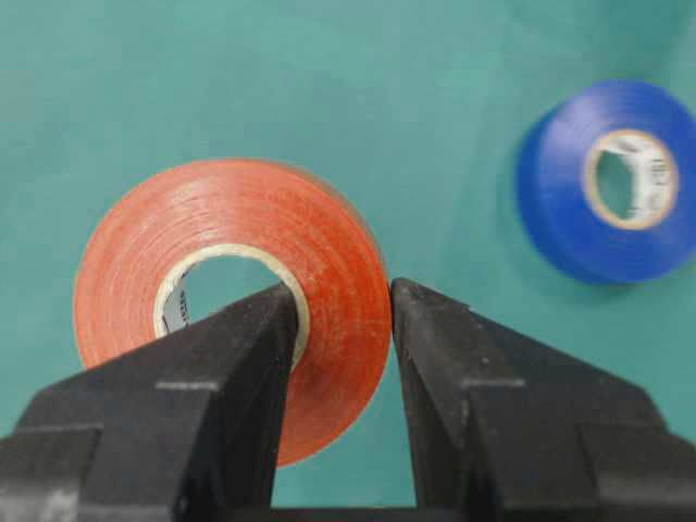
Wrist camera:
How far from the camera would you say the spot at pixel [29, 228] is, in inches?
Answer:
Around 8.6 in.
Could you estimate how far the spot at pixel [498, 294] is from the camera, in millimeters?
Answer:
Around 256 mm.
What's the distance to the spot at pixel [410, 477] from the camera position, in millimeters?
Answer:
Around 244 mm.
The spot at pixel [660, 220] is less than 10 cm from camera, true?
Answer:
No.
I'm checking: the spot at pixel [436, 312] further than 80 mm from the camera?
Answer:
Yes.
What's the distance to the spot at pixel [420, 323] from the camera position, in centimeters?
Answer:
Around 12.1 cm.
